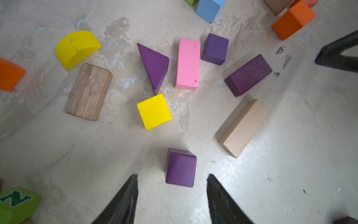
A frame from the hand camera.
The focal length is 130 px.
Measured across, the smaller purple block seen at (214, 48) comes to 0.031 m.
From where the picture was taken, the pink bar seen at (188, 64) is about 0.161 m away.
Between the smaller purple block seen at (214, 48) and the purple cube seen at (180, 169), the nearer to the camera turns out to be the purple cube.
